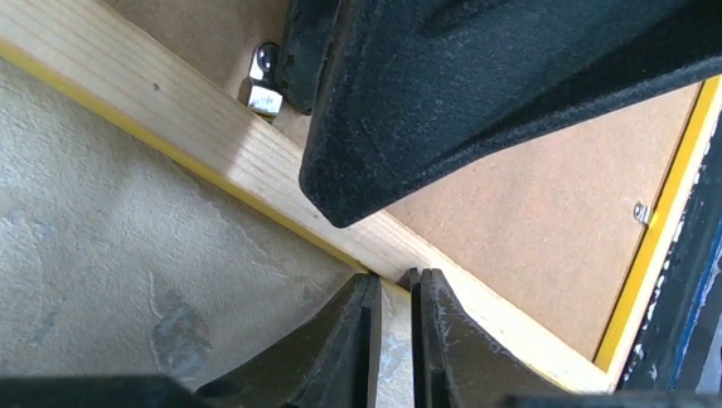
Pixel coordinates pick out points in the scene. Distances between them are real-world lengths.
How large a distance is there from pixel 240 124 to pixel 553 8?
0.07 meters

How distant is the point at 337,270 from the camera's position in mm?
156

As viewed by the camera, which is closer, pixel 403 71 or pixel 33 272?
pixel 403 71

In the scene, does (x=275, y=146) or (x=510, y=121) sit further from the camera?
(x=275, y=146)

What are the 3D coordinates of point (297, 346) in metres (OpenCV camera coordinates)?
(-0.010, 0.024, 0.093)

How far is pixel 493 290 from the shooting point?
0.19m

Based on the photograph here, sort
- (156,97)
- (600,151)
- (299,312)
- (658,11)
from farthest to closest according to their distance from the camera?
(600,151), (299,312), (156,97), (658,11)

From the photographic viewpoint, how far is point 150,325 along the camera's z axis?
0.417 ft

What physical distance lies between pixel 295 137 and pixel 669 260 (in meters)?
0.26

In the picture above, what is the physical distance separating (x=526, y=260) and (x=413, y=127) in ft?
0.43

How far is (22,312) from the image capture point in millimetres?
112

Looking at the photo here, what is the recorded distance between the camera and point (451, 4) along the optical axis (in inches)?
2.74

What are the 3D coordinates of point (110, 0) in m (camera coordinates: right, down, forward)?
(-0.046, -0.038, 0.106)

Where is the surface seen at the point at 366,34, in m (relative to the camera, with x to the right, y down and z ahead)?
(0.001, -0.022, 0.070)

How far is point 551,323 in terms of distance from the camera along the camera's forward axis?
0.704 feet

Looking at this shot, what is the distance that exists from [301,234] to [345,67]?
0.214 feet

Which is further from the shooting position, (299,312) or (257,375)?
(299,312)

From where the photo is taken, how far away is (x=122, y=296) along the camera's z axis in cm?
12.3

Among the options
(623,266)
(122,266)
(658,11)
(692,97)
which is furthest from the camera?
(692,97)

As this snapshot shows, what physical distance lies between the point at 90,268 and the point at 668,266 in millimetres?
299

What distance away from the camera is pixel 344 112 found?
0.08 metres

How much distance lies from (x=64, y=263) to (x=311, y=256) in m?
0.06

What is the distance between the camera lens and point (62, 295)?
0.12m
